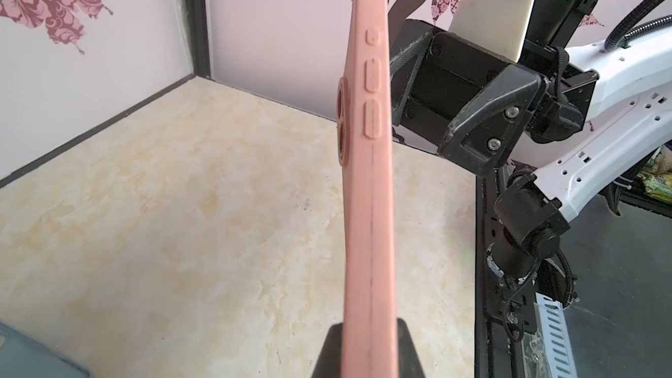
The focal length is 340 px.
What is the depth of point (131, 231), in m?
0.480
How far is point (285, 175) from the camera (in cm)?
62.7
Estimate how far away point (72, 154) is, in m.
0.571
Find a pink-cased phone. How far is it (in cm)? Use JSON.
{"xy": [369, 346], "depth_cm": 6.2}
